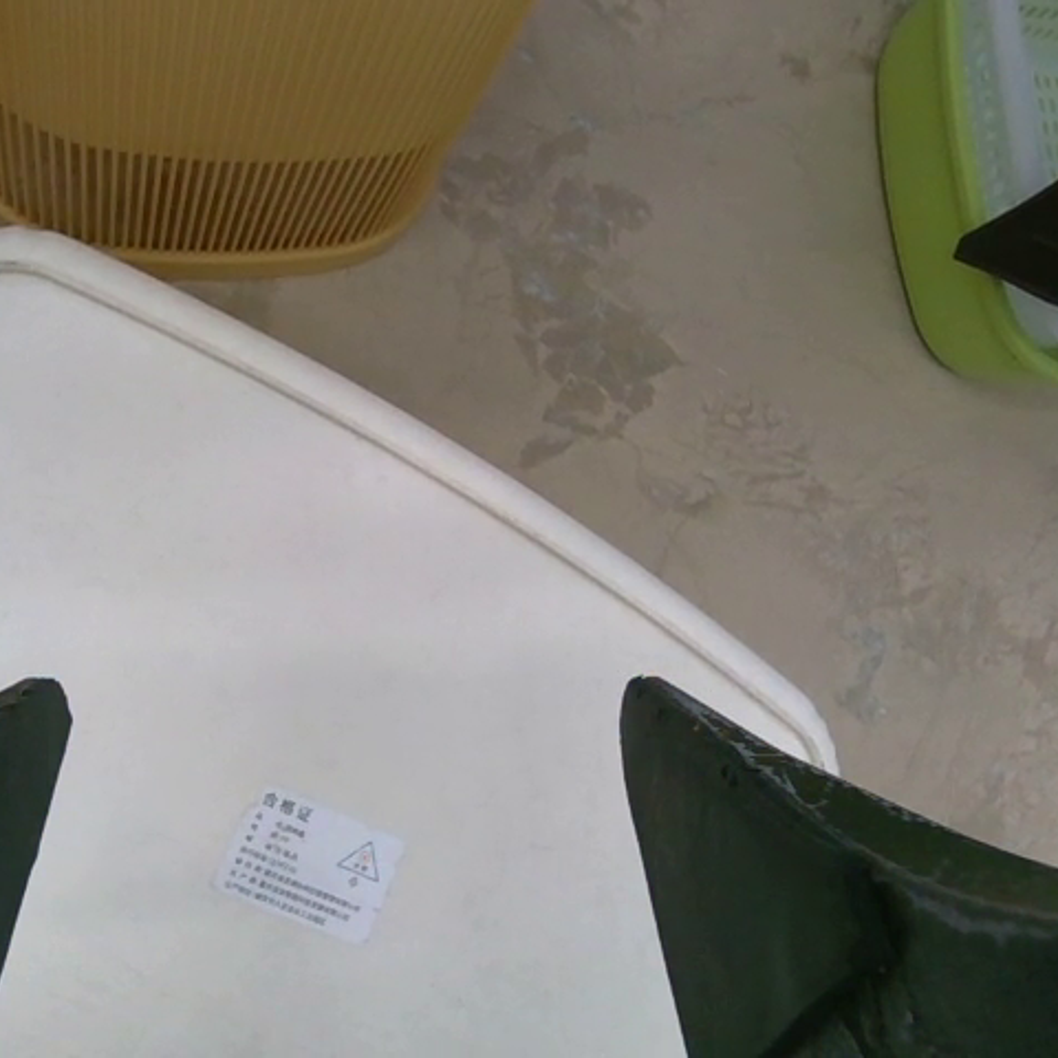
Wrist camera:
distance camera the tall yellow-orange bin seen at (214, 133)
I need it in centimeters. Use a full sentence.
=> The distance from the camera to the tall yellow-orange bin seen at (214, 133) is 34 centimeters.
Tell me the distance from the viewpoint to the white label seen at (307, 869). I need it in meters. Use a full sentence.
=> From the lens, the white label seen at (307, 869) is about 0.26 meters away.
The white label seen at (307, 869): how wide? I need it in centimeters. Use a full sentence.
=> The real-world width of the white label seen at (307, 869) is close to 3 centimeters.
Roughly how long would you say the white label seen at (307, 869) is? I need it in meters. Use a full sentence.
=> The span of the white label seen at (307, 869) along its longest direction is 0.05 meters.
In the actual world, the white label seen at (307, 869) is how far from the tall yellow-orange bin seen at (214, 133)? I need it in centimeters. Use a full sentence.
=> The vector from the white label seen at (307, 869) to the tall yellow-orange bin seen at (214, 133) has a length of 26 centimeters.
